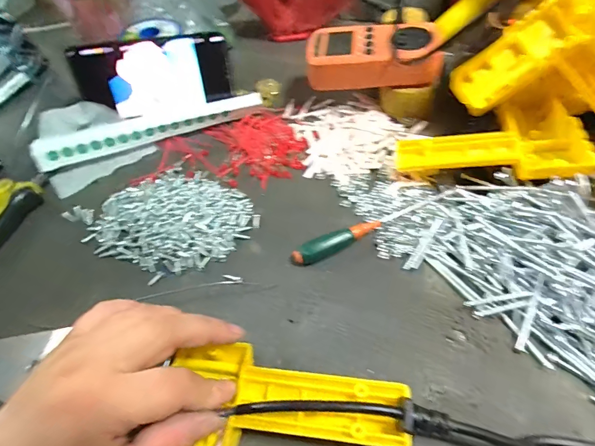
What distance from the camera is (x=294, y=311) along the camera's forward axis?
0.870 feet

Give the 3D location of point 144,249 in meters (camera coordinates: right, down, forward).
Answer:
(-0.128, 0.022, 0.297)

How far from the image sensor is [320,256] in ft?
0.934

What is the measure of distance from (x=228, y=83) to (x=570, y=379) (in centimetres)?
39.7

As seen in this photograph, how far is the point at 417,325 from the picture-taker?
0.253 m

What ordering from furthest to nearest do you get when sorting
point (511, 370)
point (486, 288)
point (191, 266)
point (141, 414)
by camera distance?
point (191, 266)
point (486, 288)
point (511, 370)
point (141, 414)

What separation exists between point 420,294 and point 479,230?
0.068 m

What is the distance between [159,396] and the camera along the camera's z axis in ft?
0.579

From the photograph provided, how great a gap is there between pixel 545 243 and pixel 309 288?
6.80 inches

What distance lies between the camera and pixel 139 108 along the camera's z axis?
397 mm

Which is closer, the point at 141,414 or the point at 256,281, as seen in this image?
the point at 141,414

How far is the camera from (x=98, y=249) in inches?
11.80

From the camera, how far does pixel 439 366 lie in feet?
0.765

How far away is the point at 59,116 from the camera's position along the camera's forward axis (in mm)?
376

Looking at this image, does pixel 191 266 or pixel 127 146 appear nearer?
pixel 191 266

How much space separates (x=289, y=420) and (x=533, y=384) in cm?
15.9

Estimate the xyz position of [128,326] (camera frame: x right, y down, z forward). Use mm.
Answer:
(-94, 58, 199)

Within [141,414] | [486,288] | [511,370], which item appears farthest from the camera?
[486,288]

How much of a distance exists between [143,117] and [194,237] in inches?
6.87

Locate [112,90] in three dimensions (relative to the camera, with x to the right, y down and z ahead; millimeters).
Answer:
(-202, -145, 388)

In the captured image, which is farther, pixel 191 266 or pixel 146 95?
pixel 146 95

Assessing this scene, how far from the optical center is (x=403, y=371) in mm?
235

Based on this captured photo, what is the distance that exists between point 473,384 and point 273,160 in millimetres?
250
